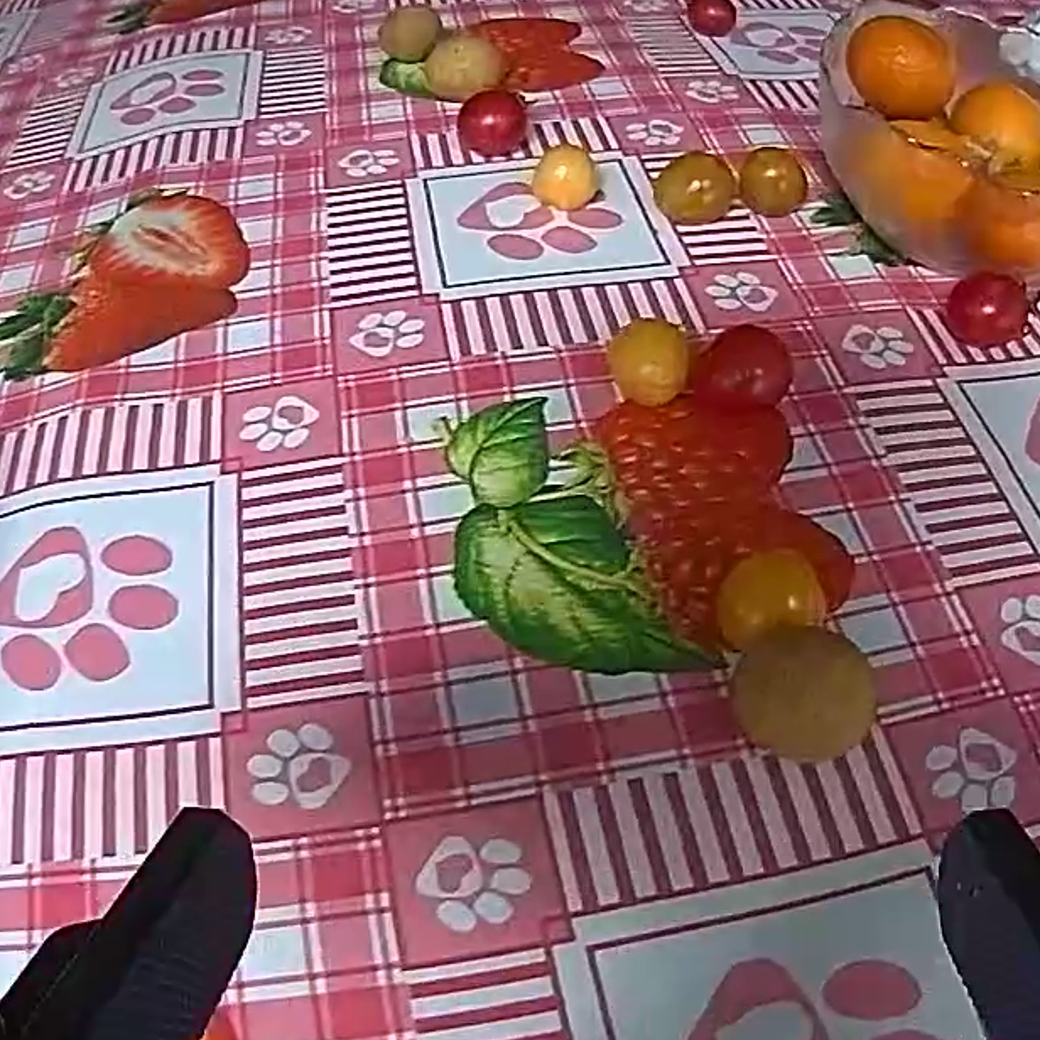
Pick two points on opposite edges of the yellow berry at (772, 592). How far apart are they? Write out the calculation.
True size ~ 2.1 cm
Edges: (713, 612), (817, 578)
Apparent size = sqrt((817 - 713)**2 + (612 - 578)**2) = 109 px
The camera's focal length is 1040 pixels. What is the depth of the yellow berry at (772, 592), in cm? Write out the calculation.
Depth = focal length * true size / apparent size = 1040 * 2.1 / 109 = 20.0 cm
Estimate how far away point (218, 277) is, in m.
0.283
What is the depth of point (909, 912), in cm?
17.4
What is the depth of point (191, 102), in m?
0.351
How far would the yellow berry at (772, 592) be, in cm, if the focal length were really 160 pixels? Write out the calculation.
Depth = focal length * true size / apparent size = 160 * 2.1 / 109 = 3.1 cm
